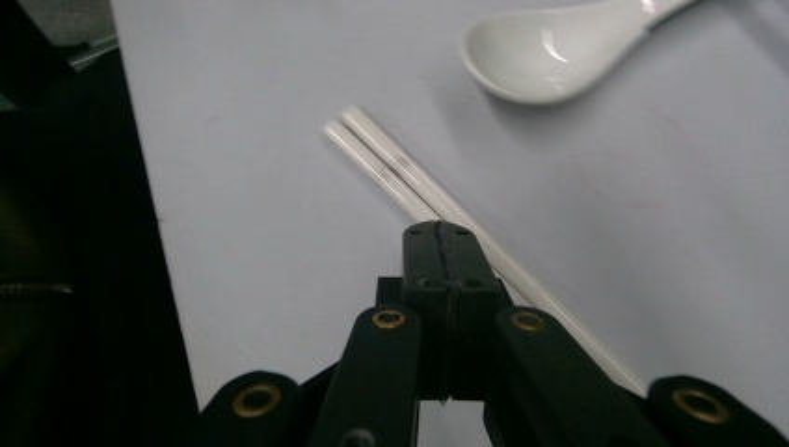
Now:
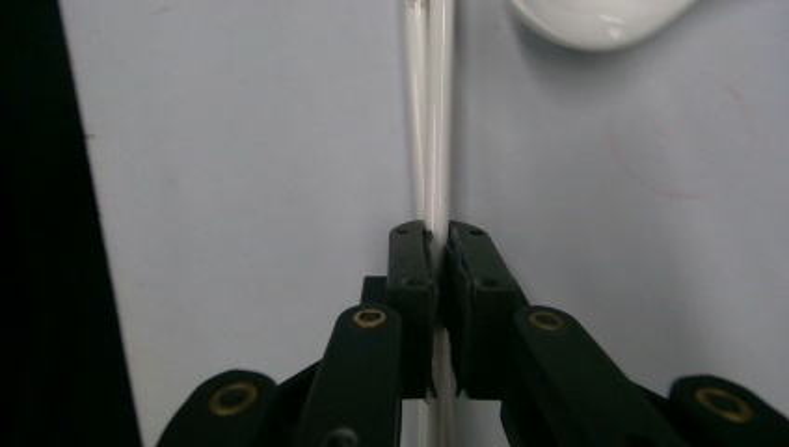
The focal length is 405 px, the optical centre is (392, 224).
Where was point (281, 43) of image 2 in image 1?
[305, 132]
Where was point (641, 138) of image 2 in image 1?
[602, 166]
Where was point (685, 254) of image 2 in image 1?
[659, 254]
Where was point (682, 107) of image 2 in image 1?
[631, 137]
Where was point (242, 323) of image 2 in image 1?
[291, 357]
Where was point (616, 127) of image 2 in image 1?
[580, 160]
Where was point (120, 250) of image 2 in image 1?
[187, 308]
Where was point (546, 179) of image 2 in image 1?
[529, 208]
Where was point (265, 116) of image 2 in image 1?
[296, 188]
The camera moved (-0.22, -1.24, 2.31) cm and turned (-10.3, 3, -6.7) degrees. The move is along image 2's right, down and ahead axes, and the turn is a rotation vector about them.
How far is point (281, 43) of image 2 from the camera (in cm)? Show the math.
Same point in image 1: (305, 132)
Lens distortion: small
Corrected for the turn = (305, 132) rotated by (10.3, -3, 6.7) degrees = (293, 38)
Shift in x = 293 - 281 = 12 px
Pixels from centre = 293 - 392 = -99 px
Depth = (focal length * move right - pixels from centre * move ahead) / shift = (405 * (-0.22) - (-99) * 2.31) / 12 = (-89.1 - (-228.69)) / 12 = 139.59 / 12 = 11.6 cm
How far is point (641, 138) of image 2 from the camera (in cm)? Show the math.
Same point in image 1: (602, 166)
Lens distortion: small
Corrected for the turn = (602, 166) rotated by (10.3, -3, 6.7) degrees = (593, 116)
Shift in x = 593 - 641 = -48 px
Pixels from centre = 593 - 392 = 201 px
Depth = (focal length * move right - pixels from centre * move ahead) / shift = (405 * (-0.22) - 201 * 2.31) / (-48) = (-89.1 - 464.31) / (-48) = -553.41 / (-48) = 11.5 cm
